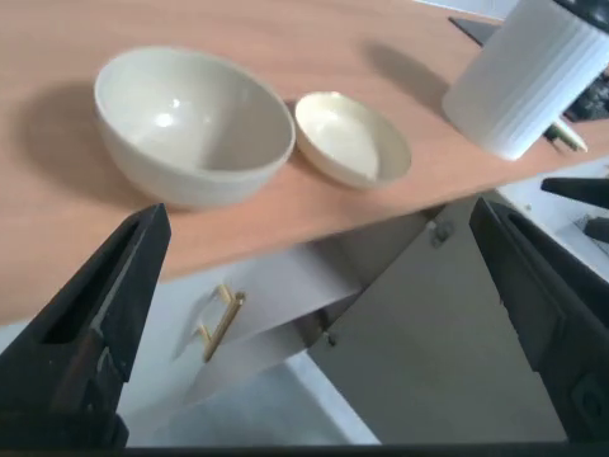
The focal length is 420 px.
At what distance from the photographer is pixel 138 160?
25.2 centimetres

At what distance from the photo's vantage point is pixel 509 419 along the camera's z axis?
69.5cm

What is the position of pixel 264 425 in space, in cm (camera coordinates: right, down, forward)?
(-9.5, 47.3, 97.4)

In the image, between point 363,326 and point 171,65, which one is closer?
point 171,65

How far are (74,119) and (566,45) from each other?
0.564 meters

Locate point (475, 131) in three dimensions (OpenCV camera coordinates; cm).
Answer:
(25.3, -14.4, 61.4)

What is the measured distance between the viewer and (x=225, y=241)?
29.9 centimetres

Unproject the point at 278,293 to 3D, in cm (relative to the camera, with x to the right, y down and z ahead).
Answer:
(-4.7, 12.0, 75.4)

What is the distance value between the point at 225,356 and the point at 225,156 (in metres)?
0.675

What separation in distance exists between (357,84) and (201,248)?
43.1 cm

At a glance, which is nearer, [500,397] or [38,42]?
[38,42]

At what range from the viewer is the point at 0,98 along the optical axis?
0.305 metres

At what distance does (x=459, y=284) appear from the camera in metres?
0.683

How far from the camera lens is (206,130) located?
0.355 metres

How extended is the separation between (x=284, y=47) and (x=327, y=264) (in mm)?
426

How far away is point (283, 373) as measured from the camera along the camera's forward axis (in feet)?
3.489

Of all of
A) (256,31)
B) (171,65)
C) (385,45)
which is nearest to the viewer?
(171,65)

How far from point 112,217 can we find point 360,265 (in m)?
0.620

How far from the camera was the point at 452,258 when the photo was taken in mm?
679

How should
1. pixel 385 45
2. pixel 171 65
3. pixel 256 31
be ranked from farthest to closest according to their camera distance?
pixel 385 45 > pixel 256 31 > pixel 171 65

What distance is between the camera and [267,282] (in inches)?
29.78

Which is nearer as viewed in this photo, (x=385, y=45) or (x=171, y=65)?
(x=171, y=65)

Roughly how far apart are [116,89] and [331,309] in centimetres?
71.9
